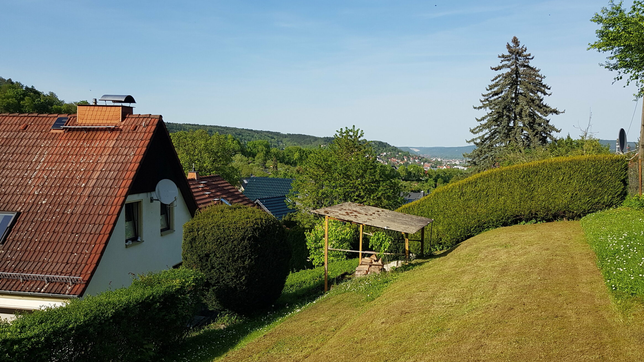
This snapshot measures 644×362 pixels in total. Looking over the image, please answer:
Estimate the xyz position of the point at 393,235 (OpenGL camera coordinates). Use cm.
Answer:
(351, -269, -2043)

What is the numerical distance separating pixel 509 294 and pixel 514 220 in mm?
12360

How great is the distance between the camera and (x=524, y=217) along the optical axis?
19.4 meters

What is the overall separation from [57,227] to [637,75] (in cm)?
2258

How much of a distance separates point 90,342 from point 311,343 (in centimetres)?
392

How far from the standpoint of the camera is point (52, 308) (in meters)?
7.11

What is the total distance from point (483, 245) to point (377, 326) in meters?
8.81

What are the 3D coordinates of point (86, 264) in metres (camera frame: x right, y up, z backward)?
(-5.50, -1.96, -9.76)

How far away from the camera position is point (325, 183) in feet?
87.1

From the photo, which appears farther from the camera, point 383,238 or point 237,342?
point 383,238

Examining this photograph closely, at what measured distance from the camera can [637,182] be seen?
57.7 ft

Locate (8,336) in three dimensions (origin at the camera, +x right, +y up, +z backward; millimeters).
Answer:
(-4382, -2170, -5826)

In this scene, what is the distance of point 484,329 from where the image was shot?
22.2ft

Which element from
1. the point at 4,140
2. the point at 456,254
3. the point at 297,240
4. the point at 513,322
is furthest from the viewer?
the point at 297,240

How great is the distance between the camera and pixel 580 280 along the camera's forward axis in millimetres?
8723

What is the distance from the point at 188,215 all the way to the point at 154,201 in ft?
9.12

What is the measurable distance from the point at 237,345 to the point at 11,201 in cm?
732

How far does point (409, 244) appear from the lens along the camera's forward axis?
72.3 ft

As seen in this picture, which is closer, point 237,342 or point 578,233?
point 237,342

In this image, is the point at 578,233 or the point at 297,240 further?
the point at 297,240

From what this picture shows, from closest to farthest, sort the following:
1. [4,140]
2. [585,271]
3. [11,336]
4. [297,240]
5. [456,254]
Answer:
1. [11,336]
2. [585,271]
3. [4,140]
4. [456,254]
5. [297,240]

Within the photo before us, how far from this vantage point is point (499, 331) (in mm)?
6600

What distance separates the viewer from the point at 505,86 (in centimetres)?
3617
